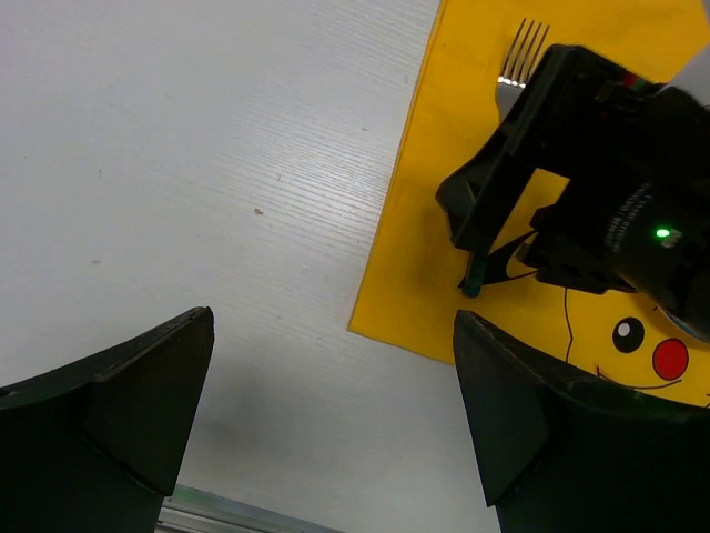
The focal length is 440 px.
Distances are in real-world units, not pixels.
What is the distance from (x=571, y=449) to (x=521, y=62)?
34.9 cm

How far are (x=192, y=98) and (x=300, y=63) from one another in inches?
3.28

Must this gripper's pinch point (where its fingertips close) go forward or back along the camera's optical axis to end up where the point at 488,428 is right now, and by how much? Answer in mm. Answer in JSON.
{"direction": "back", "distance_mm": 38}

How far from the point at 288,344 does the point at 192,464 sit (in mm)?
111

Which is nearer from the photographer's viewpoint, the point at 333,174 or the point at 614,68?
the point at 614,68

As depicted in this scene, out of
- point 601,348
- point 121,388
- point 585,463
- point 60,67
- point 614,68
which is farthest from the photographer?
point 601,348

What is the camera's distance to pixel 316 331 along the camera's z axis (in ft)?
1.067

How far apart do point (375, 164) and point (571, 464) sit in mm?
284

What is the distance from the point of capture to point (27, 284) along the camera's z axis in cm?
30.3

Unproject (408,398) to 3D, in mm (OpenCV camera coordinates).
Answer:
(48, 97, 333)

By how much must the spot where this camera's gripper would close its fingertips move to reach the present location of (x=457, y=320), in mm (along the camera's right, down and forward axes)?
(43, 0, -3)

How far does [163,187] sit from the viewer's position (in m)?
0.313

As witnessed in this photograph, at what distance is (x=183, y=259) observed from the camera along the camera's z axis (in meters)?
0.315

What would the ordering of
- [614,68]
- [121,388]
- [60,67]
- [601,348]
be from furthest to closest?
[601,348]
[60,67]
[614,68]
[121,388]

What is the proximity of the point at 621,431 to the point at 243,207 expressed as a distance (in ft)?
0.962

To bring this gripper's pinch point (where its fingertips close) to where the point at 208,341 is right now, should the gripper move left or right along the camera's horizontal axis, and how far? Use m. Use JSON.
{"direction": "left", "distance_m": 0.042}

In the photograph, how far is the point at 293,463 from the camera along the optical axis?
12.74 inches

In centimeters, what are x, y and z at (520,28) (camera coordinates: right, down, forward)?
(13.8, -19.1, 34.1)

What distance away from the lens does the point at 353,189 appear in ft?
1.078

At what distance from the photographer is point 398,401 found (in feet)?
1.090

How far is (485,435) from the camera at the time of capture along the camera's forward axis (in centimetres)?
11.4

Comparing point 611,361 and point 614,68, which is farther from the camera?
point 611,361

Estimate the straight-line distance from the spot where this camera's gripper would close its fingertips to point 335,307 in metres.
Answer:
0.178

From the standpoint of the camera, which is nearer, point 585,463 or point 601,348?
point 585,463

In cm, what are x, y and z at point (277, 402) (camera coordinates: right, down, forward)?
(-5.1, 9.7, 32.2)

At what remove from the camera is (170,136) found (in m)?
0.314

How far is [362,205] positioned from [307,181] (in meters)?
0.044
